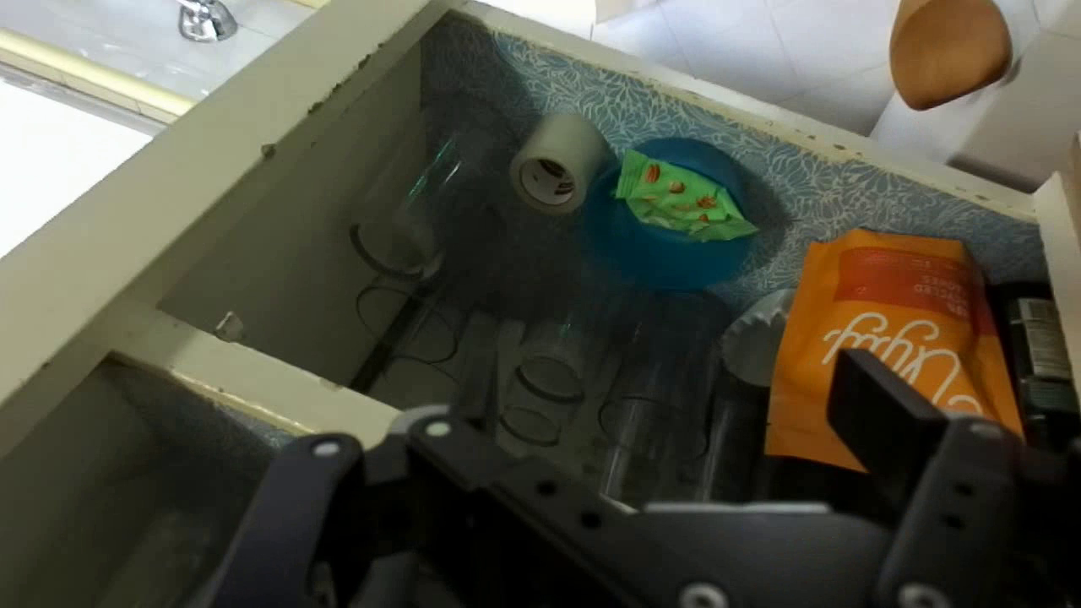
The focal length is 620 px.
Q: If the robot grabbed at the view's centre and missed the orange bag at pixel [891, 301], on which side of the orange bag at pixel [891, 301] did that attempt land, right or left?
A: left
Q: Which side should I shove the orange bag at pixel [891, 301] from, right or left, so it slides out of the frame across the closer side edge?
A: left
